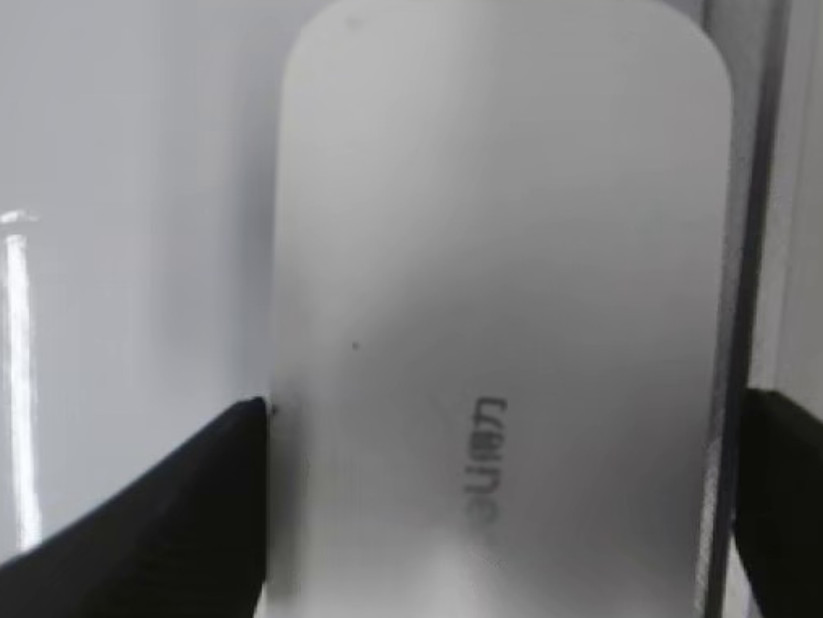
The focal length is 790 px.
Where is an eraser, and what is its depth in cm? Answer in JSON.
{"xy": [500, 330], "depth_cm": 10.8}
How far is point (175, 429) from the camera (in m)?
0.152
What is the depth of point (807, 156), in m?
0.149
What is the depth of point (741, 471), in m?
0.117
